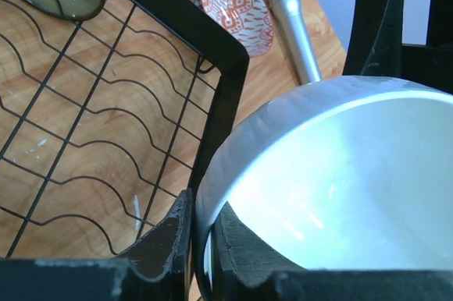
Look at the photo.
Prompt: Viewed in portrait after a clockwise quarter-turn, does the dish rack @ 51,120 lie toward the bottom or top?
Response: Top.

Prompt: Should a centred tool travel towards or away from the left side of the frame to grab the white bowl @ 359,171?
Response: Away from.

